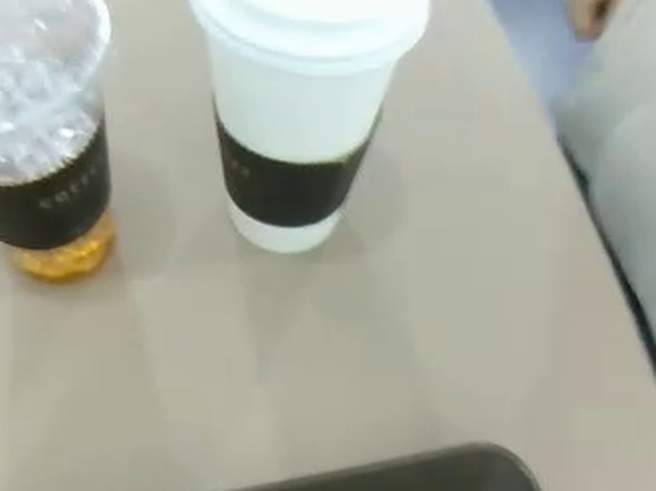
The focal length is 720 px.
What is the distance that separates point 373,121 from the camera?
0.31 meters

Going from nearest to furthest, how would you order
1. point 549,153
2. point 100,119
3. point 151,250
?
point 100,119 → point 151,250 → point 549,153

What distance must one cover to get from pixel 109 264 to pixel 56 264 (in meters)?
0.03

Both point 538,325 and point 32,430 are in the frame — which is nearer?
point 32,430

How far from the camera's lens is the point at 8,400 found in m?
0.32

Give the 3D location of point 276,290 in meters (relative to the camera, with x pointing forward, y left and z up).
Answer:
(0.372, 0.027, -0.023)

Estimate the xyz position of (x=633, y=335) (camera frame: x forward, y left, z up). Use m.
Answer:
(0.386, -0.176, -0.048)

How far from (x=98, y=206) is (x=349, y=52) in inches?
5.77

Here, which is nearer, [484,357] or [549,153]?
[484,357]

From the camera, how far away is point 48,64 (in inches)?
9.10

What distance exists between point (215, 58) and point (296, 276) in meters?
0.14

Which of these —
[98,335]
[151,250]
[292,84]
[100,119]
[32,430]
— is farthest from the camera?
[151,250]

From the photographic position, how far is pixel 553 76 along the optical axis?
1.75 metres

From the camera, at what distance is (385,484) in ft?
1.00

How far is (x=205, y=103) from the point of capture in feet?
1.41

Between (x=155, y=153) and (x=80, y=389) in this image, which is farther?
(x=155, y=153)

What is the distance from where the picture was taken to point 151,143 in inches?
16.14

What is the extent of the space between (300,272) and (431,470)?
0.415 ft

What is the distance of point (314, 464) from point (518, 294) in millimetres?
149

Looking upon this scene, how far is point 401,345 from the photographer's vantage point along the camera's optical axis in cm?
36.5

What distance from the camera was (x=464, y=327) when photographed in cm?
37.4

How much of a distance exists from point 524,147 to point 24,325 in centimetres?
31.3

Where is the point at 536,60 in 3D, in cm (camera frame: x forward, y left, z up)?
(177.5, -53.7, 48.6)
